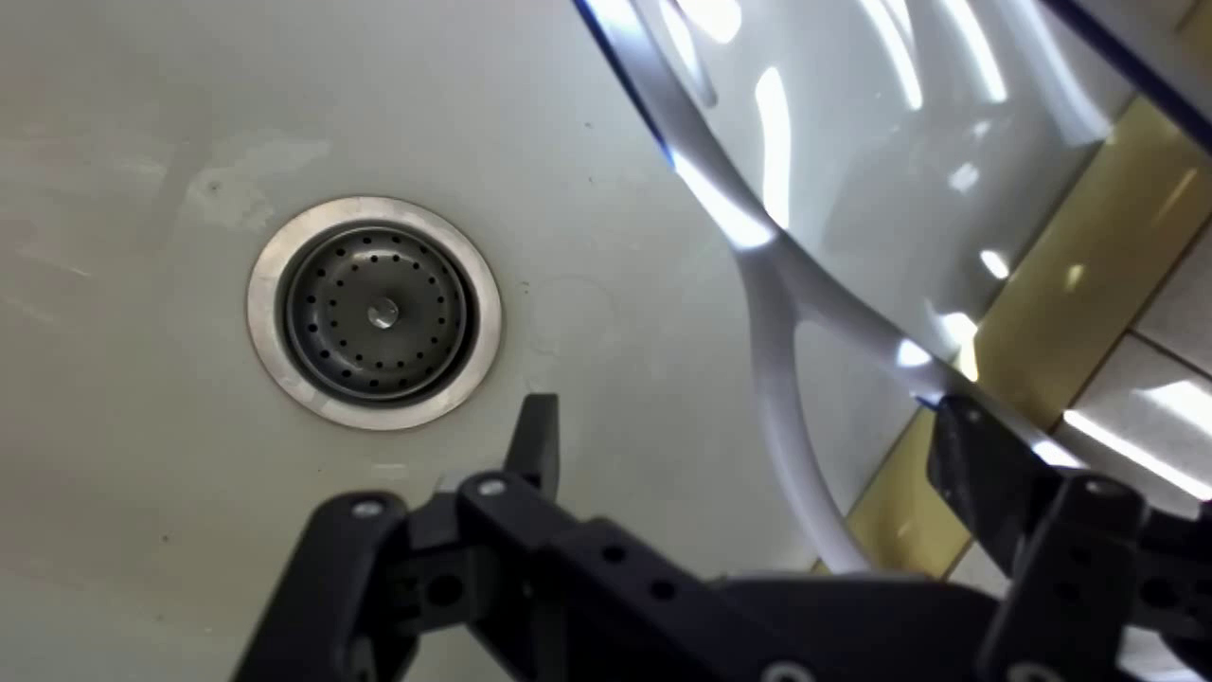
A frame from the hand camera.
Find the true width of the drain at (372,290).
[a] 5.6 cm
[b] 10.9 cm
[b] 10.9 cm
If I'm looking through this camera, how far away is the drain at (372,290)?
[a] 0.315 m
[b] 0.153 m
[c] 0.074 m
[a] 0.315 m
